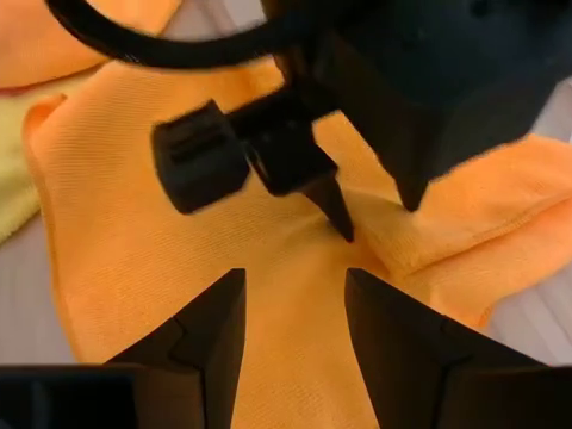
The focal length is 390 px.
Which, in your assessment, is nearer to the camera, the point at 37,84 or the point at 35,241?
the point at 35,241

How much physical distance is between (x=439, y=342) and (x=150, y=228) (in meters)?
0.188

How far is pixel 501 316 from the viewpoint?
22.2 centimetres

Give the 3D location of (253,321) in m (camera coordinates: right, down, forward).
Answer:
(-0.017, 0.056, 0.202)

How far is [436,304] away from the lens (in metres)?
0.217

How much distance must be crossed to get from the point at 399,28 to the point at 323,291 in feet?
0.475

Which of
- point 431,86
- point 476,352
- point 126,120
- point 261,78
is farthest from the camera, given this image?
point 261,78

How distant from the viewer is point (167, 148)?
144 mm

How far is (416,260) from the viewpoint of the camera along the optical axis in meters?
0.216

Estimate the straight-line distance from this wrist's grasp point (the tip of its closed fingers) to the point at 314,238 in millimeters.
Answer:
121

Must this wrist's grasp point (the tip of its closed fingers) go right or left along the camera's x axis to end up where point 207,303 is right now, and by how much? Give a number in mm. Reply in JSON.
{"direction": "left", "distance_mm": 21}

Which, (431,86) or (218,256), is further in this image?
(218,256)

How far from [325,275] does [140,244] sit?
10.7 cm

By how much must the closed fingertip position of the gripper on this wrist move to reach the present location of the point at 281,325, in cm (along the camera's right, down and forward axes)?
(-0.7, 3.9, 9.3)

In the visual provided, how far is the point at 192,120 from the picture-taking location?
15.4 cm

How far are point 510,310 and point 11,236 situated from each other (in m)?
0.287

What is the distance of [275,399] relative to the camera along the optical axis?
185 mm

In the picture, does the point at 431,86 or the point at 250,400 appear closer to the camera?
the point at 431,86

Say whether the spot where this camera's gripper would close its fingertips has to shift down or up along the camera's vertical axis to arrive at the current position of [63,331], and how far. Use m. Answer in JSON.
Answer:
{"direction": "down", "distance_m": 0.040}

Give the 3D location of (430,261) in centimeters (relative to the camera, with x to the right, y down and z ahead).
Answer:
(8.1, 2.6, 22.0)

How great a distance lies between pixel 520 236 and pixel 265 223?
0.156m

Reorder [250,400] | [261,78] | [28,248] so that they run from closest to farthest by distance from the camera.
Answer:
1. [250,400]
2. [28,248]
3. [261,78]

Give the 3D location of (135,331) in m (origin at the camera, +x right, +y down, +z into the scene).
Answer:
(-0.077, 0.060, 0.192)

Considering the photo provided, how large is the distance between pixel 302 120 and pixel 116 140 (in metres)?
0.131

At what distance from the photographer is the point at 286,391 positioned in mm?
187

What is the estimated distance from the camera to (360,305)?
0.094 m

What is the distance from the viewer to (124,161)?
0.230 meters
